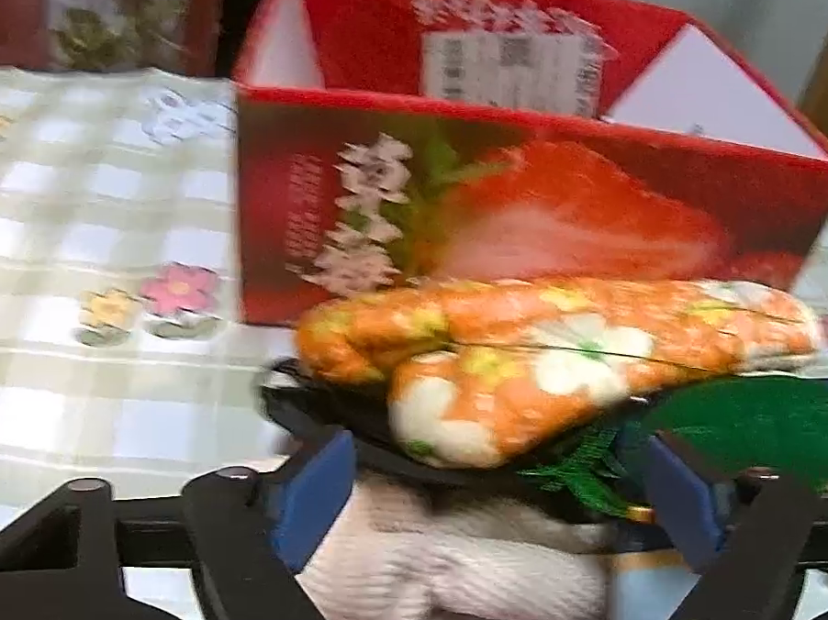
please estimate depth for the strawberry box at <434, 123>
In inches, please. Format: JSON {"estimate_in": 10.7}
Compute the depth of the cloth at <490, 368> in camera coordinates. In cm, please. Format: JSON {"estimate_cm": 22.4}
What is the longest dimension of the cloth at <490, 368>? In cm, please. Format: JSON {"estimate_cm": 17.8}
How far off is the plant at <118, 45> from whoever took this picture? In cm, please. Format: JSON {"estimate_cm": 74.9}
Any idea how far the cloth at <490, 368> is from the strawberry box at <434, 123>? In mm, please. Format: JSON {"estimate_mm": 106}
